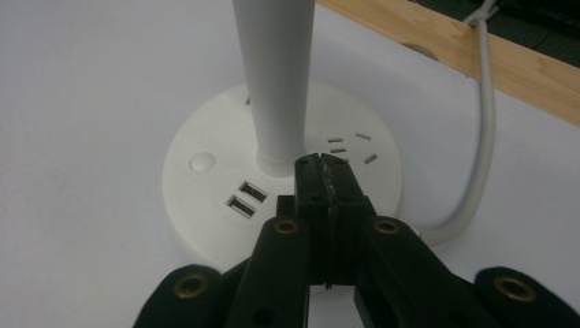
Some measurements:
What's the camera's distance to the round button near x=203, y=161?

roughly 14.4cm

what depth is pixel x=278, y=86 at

roughly 9.7cm

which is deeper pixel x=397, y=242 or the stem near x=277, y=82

the stem near x=277, y=82

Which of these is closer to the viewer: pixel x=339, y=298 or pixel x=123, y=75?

pixel x=339, y=298

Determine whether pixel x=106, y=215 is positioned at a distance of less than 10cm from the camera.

no

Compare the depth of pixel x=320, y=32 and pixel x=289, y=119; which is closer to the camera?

pixel x=289, y=119

